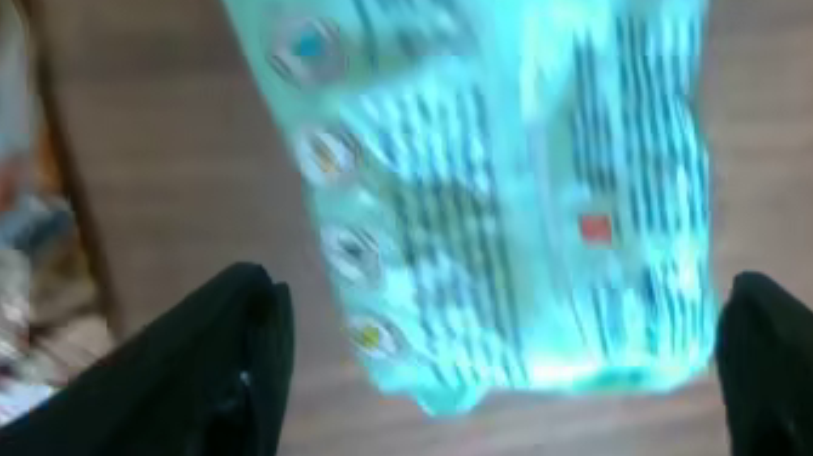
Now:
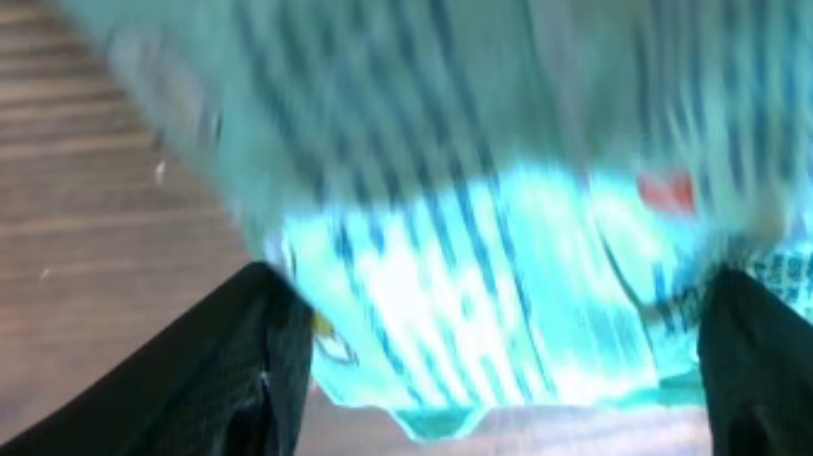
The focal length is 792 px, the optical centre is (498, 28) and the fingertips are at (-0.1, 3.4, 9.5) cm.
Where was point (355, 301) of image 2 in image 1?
[406, 307]
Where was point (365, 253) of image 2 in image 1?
[422, 269]
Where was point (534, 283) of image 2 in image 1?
[520, 294]
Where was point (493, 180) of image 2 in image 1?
[499, 219]
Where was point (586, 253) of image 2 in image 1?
[551, 272]
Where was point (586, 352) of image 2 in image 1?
[550, 349]
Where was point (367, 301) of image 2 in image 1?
[414, 307]
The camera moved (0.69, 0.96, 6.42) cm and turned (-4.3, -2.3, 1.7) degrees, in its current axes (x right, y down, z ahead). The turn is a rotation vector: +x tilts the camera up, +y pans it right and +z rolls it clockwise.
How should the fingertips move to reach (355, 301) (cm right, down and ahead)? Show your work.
In image 1: (406, 307)
Lens distortion: small
Corrected for the turn = (406, 307) rotated by (4.3, 2.3, -1.7) degrees = (447, 243)
Shift in x = 447 - 355 = 92 px
Pixels from centre = 447 - 498 = -51 px
Depth = (focal length * move right - pixels from centre * move ahead) / shift = (792 * 0.69 - (-51) * 6.42) / 92 = (546.48 - (-327.42)) / 92 = 873.9 / 92 = 9.5 cm
Right of the camera = (x - centre x) * depth / focal length = (355 - 498) * 9.5 / 792 = -1.7 cm
Down from the camera = (y - centre y) * depth / focal length = (301 - 28) * 9.5 / 792 = 3.3 cm
Offset = (right, down, depth) - fingertips = (-1.7, 3.3, 9.5) - (-0.1, 3.4, 9.5) = (-1.6, -0.1, 0.0) cm
Between the fingers? yes
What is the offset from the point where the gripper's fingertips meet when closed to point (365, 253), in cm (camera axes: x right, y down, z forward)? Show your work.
In image 1: (422, 269)
Lens distortion: small
Corrected for the turn = (422, 269) rotated by (4.3, 2.3, -1.7) degrees = (461, 206)
Shift in x = 461 - 365 = 96 px
Pixels from centre = 461 - 498 = -37 px
Depth = (focal length * move right - pixels from centre * move ahead) / shift = (792 * 0.69 - (-37) * 6.42) / 96 = (546.48 - (-237.54)) / 96 = 784.02 / 96 = 8.2 cm
Right of the camera = (x - centre x) * depth / focal length = (365 - 498) * 8.2 / 792 = -1.4 cm
Down from the camera = (y - centre y) * depth / focal length = (253 - 28) * 8.2 / 792 = 2.3 cm
Offset = (right, down, depth) - fingertips = (-1.4, 2.3, 8.2) - (-0.1, 3.4, 9.5) = (-1.3, -1.1, -1.3) cm
Between the fingers? maybe
